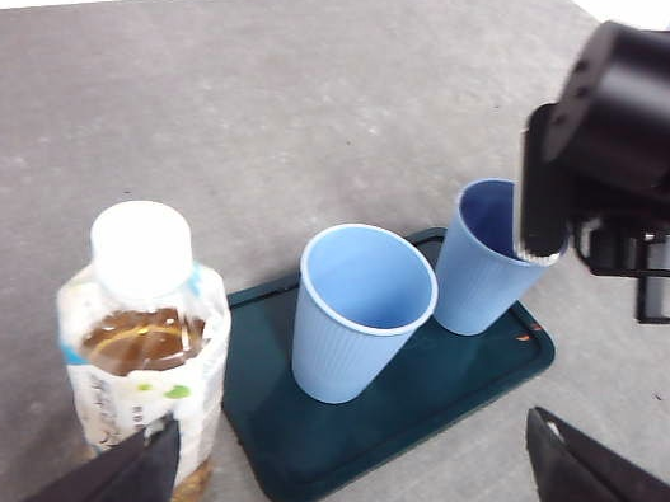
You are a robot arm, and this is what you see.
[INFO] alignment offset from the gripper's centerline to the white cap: left: 7cm; up: 2cm
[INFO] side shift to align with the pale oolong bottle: left: 8cm
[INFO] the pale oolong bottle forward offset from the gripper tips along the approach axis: 9cm
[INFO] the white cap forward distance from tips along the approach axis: 8cm
